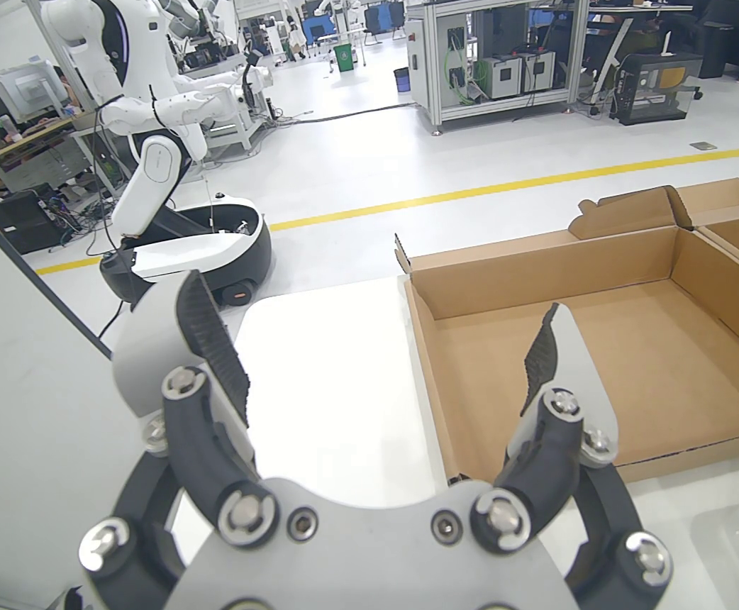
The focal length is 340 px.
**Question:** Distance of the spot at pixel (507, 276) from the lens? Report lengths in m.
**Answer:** Approximately 0.386 meters.

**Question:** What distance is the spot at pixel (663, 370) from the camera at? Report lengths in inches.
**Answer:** Approximately 12.0 inches.

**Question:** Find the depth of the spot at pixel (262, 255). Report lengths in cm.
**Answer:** Approximately 158.6 centimeters.

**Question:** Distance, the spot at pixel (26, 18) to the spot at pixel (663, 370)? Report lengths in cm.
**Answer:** Approximately 555.1 centimeters.

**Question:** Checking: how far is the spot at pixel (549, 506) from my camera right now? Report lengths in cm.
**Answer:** Approximately 6.5 centimeters.

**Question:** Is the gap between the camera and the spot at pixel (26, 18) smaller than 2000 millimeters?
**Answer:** No.

